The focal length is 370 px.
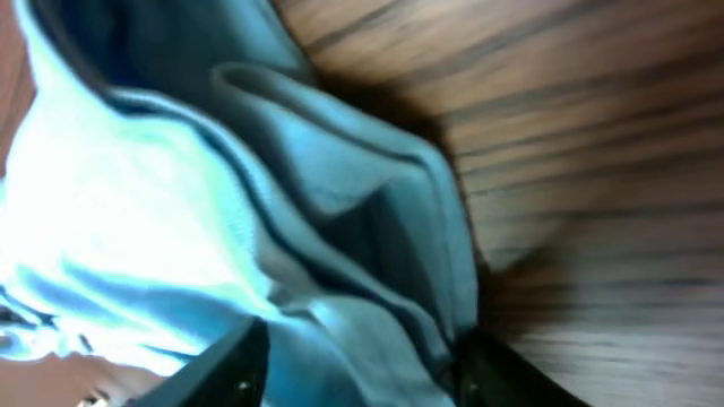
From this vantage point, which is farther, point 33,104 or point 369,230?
point 33,104

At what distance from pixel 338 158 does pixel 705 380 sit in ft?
0.28

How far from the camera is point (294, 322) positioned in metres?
0.09

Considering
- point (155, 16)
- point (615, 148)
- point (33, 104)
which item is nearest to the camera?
point (615, 148)

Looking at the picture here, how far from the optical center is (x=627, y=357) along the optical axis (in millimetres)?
77

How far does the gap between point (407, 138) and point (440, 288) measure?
0.115ft

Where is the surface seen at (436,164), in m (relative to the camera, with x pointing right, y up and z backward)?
(0.014, 0.007, -0.067)

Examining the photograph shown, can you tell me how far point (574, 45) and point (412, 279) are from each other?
0.05 meters

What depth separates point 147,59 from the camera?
0.270ft

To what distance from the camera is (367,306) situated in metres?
0.08

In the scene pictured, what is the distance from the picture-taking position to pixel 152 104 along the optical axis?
7.6cm

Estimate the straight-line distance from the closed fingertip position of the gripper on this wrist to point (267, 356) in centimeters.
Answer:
2.5

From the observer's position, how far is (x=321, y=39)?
0.208ft

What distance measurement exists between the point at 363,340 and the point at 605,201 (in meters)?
0.06

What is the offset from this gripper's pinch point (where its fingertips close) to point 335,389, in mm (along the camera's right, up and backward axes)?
(-6, -16, -5)

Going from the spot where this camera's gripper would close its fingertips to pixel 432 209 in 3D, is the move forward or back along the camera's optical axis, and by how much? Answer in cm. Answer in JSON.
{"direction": "back", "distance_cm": 2.2}

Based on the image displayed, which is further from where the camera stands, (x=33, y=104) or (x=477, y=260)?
(x=33, y=104)

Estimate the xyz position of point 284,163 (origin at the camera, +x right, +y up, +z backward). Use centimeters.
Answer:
(-1.5, 0.8, -7.4)

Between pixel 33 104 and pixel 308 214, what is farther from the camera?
pixel 33 104

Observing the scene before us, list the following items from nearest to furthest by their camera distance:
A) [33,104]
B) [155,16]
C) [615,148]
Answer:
[615,148], [155,16], [33,104]

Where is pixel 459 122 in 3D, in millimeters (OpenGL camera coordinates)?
(17, 13, -62)

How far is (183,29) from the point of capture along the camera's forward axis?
0.248 ft

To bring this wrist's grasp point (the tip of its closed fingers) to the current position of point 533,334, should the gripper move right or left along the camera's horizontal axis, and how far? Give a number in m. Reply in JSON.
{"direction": "right", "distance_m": 0.041}

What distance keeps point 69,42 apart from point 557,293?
120 millimetres

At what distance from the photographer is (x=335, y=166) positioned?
0.07 meters

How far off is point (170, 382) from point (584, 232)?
0.246 ft

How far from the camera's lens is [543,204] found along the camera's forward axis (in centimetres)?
6.4
